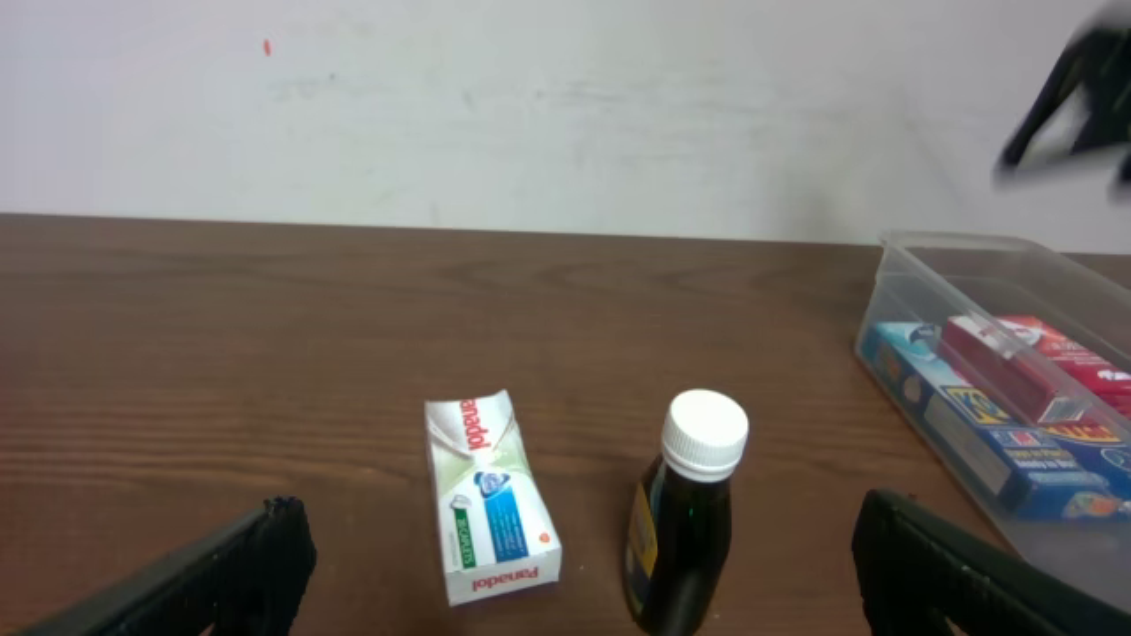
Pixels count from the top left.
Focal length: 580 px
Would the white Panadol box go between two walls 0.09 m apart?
Yes
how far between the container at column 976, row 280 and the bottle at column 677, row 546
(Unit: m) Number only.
0.359
